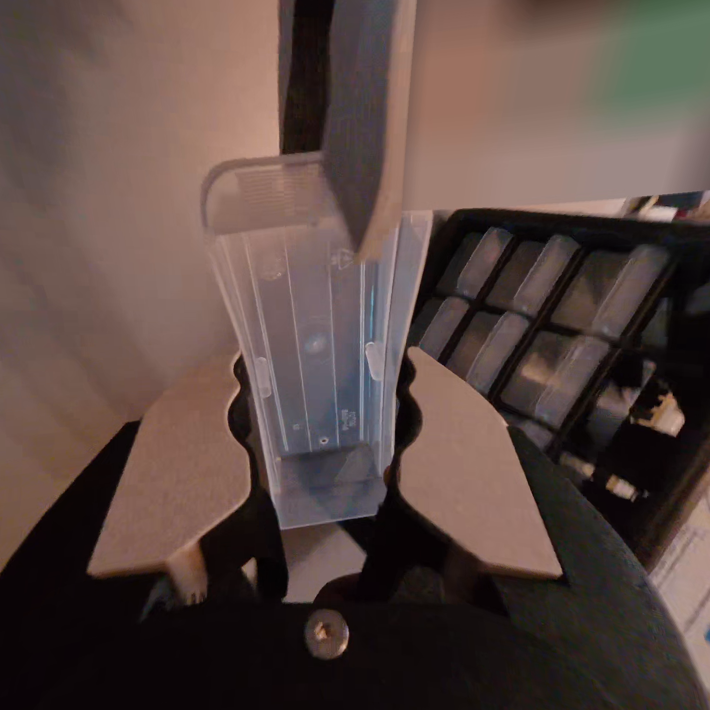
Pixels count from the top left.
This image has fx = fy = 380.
Q1. Let me know the depth of the surface at [667, 376]. Answer in millimeters. Reply in plain English.
A1. The z-distance from the camera to the surface at [667, 376] is 206 mm.

Q2. Depth reading at the surface at [57, 245] (millimeters)? Reply in plain English.
A2. Measured from the camera, the surface at [57, 245] is 165 mm away.

Q3. How far does the camera sit from the surface at [265, 560] (millimeters)? Reply in plain English.
A3. Relative to the camera, the surface at [265, 560] sits at a depth of 323 mm.

Q4. Let me know the depth of the surface at [180, 701]. Answer in millimeters. Reply in plain English.
A4. The surface at [180, 701] has a depth from the camera of 40 mm.

